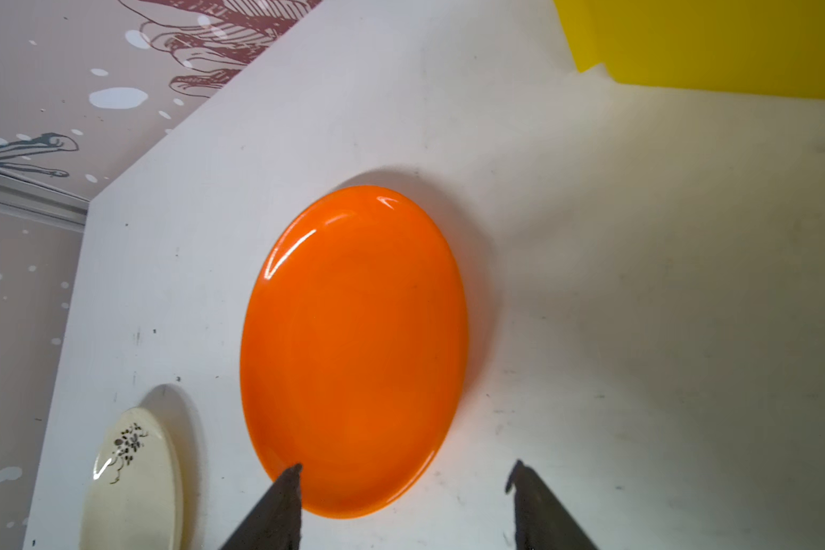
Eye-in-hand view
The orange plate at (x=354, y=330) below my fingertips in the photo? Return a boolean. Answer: False
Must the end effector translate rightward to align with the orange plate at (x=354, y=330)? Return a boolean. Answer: False
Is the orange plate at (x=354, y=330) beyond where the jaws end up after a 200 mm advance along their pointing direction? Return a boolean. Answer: False
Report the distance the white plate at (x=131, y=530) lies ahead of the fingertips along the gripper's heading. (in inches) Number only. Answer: 4.3
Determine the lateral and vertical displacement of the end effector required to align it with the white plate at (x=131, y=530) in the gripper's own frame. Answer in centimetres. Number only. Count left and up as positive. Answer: +22.2, -20.7
